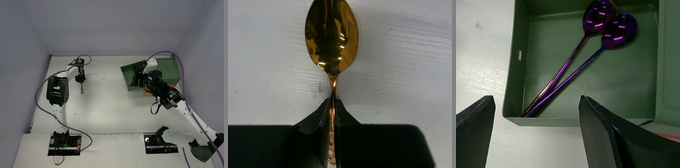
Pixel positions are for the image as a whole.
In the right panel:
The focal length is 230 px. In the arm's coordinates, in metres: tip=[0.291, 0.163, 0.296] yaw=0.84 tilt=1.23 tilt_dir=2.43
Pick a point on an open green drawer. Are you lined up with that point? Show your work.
Open green drawer: at (516, 46)
Going straight down, the gripper lands at: (549, 138)
Gap right in the picture: about -0.037 m
Gap up in the picture: about 0.107 m
Picture right, in the arm's axes = (cos(yaw), sin(yaw)) = (cos(0.84), sin(0.84)) = (0.667, 0.745)
Picture up, in the arm's axes = (-sin(yaw), cos(yaw)) = (-0.745, 0.667)
Move = gap right * picture right + gap up * picture up = -0.037 * (0.667, 0.745) + 0.107 * (-0.745, 0.667) = (-0.104, 0.044) m
New position = tip + move = (0.291, 0.163) + (-0.104, 0.044) = (0.187, 0.207) m
Distance to move = sqrt((-0.104)^2 + 0.044^2) = 0.113 m
Lined up (within 0.02 m)? 0.113 >= 0.02, so no
